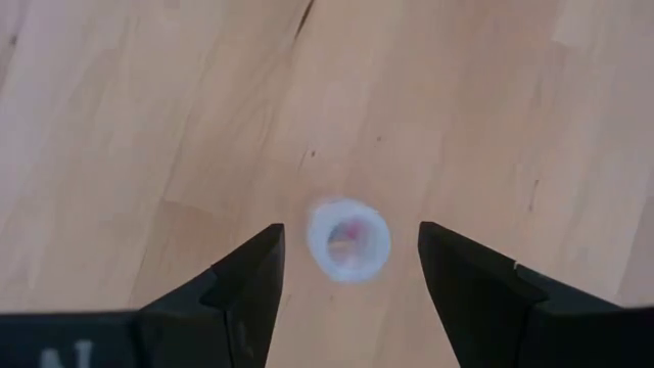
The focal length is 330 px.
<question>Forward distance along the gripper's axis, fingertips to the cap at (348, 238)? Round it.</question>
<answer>That'd be 7 cm.</answer>
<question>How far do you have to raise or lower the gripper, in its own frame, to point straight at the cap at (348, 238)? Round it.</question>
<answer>You'd move 4 cm down.</answer>
